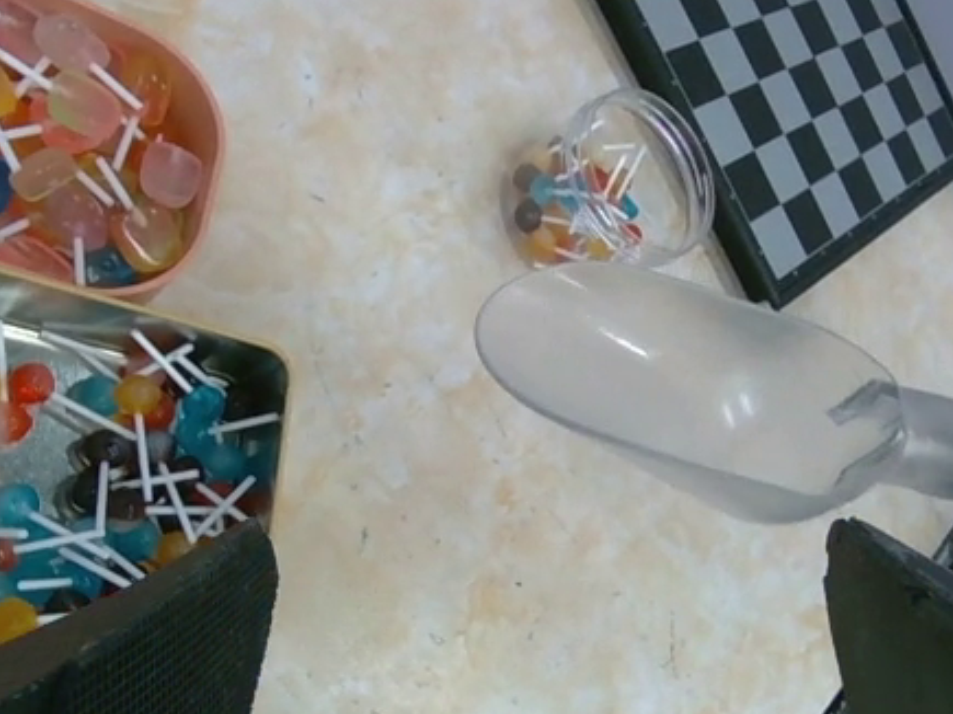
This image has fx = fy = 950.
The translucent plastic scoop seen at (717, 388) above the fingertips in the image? Yep.
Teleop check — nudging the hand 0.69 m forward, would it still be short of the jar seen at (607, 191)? Nope.
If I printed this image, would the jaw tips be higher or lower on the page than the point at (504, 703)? In the image, the jaw tips appear higher than the point at (504, 703).
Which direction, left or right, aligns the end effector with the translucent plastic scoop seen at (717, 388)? My answer: right.
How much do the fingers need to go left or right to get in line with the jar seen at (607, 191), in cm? That's 2.8 cm to the right.
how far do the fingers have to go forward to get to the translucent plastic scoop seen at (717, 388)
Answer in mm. 85 mm more.
